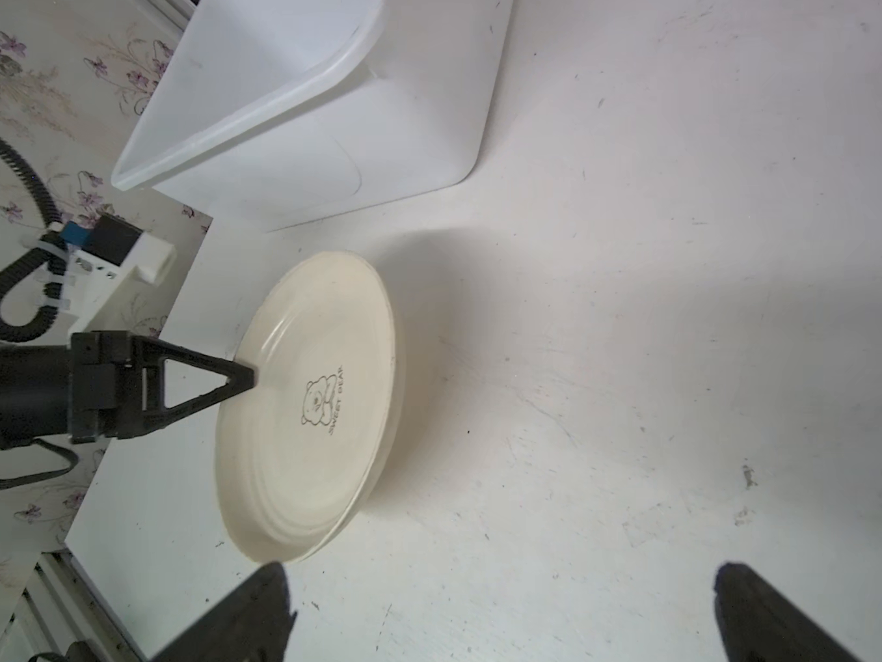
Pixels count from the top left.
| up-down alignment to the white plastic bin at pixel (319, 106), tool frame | Up by 8.5 cm |
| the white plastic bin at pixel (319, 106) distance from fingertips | 33.5 cm |
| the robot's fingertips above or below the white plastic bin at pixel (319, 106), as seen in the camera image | Below |
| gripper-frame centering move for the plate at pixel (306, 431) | Left by 14.9 cm / down by 12.7 cm |
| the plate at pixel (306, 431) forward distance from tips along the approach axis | 21.0 cm |
